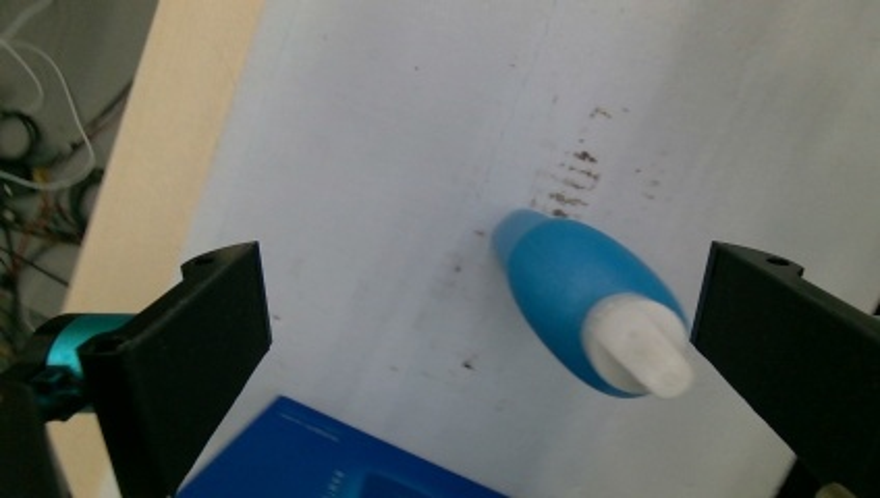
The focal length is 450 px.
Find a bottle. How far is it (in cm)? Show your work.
Pixel: (600, 308)
Edges: (550, 348), (639, 260)
Span in pixels = √((639 − 550)² + (348 − 260)²) = 125 px
Real span ≈ 4.9 cm
Distance = focal length × real span / span in pixels = 450 × 4.9 / 125 = 17.6 cm
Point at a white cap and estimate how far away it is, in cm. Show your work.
Pixel: (634, 333)
Edges: (627, 293), (643, 393)
Span in pixels = √((643 − 627)² + (393 − 293)²) = 101 px
Real span ≈ 3.4 cm
Distance = focal length × real span / span in pixels = 450 × 3.4 / 101 = 15.1 cm
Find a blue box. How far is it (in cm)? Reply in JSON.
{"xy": [301, 457], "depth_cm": 30.2}
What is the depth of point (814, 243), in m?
0.33
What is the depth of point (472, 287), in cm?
34.5
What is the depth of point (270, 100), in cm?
34.0
